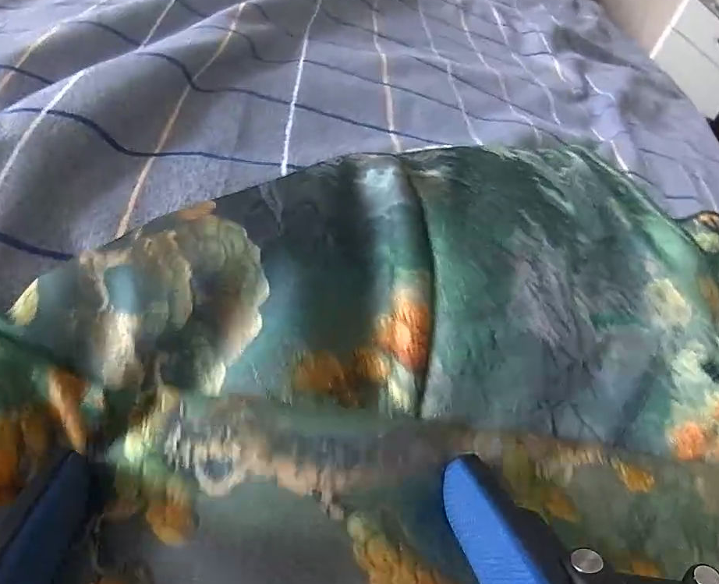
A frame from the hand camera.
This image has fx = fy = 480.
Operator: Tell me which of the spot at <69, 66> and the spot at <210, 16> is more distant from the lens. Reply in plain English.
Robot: Seen from the camera, of the spot at <69, 66> and the spot at <210, 16> the further one is the spot at <210, 16>.
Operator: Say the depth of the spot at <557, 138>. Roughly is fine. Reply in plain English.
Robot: Along the camera's viewing axis, the spot at <557, 138> is 295 mm out.
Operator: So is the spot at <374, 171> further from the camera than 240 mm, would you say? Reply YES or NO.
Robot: NO.
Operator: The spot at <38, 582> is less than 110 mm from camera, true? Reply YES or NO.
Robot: YES.
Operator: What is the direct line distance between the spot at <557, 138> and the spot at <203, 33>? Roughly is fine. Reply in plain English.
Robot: In the real scene, the spot at <557, 138> and the spot at <203, 33> are separated by 228 mm, point to point.
